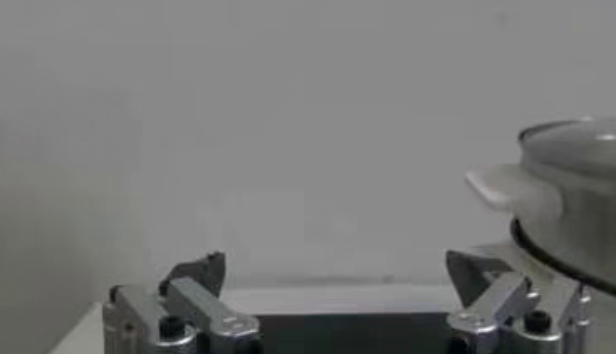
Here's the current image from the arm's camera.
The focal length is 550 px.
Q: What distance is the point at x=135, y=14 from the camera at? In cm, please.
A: Roughly 66.6cm
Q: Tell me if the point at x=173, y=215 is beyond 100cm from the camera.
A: No
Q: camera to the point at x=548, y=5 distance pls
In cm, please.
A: Roughly 63.8cm
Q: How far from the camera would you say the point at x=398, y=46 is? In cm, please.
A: Roughly 65.7cm
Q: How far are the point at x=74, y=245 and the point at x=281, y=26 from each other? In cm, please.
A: Roughly 39.2cm
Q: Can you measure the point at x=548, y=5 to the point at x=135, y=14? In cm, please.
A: Roughly 50.0cm
